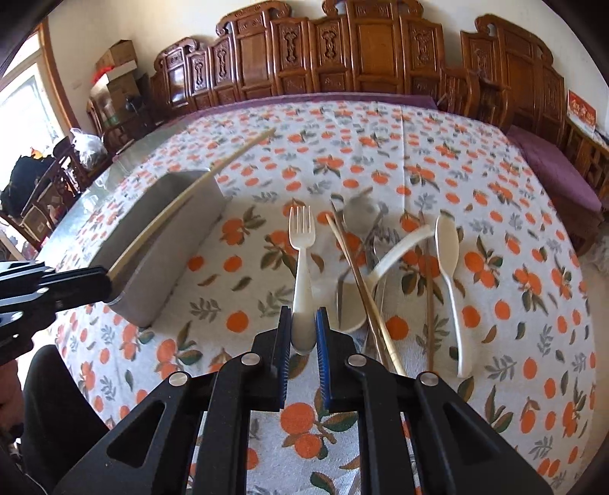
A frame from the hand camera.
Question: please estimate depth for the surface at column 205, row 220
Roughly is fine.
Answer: 27 cm

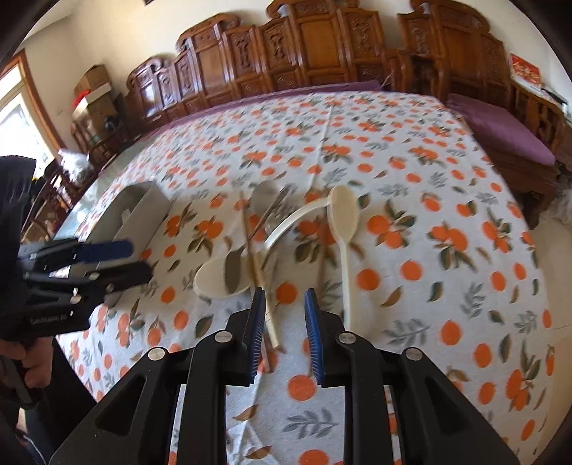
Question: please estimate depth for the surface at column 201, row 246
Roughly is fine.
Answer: 25 cm

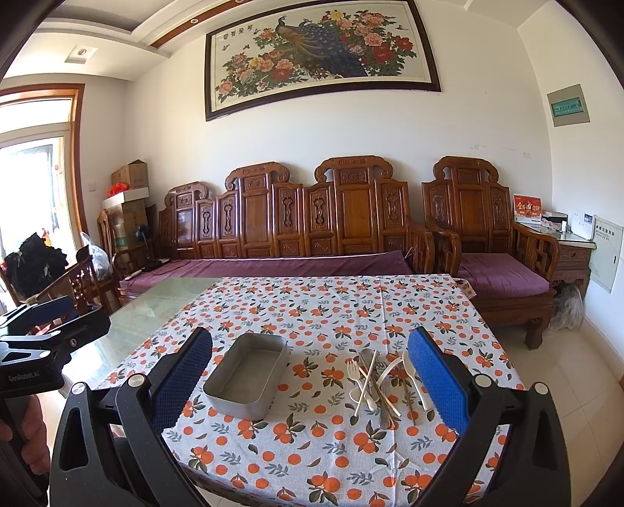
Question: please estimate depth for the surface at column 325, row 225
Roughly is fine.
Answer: 157 cm

